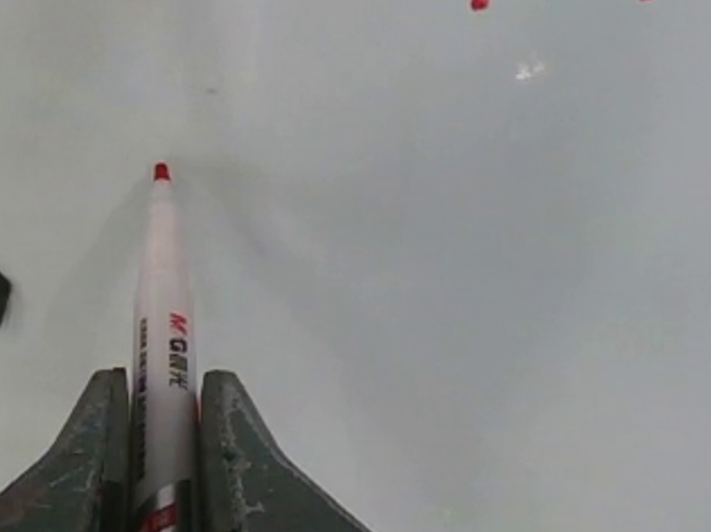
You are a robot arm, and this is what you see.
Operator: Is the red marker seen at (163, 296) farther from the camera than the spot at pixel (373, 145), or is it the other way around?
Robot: The spot at pixel (373, 145).
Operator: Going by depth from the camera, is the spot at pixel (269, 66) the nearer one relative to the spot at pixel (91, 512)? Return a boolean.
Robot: False
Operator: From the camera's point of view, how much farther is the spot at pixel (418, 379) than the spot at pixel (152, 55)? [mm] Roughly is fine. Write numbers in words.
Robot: Fifty-four millimetres.
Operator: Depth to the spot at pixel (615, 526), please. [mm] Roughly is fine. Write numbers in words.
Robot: Two hundred sixty-seven millimetres.
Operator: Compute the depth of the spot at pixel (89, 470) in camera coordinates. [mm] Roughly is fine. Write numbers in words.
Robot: Ninety-four millimetres.
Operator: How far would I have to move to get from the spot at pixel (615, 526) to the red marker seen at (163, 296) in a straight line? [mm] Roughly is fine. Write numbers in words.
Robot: One hundred sixty millimetres.
